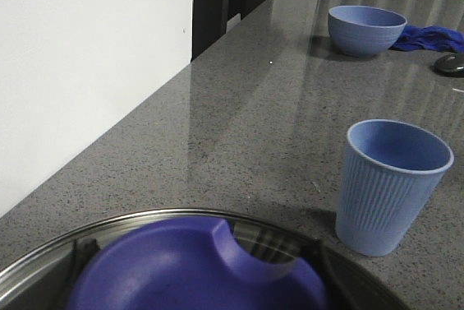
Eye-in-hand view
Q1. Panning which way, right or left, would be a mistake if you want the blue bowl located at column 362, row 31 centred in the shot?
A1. Left.

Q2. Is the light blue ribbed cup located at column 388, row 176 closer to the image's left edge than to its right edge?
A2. No.

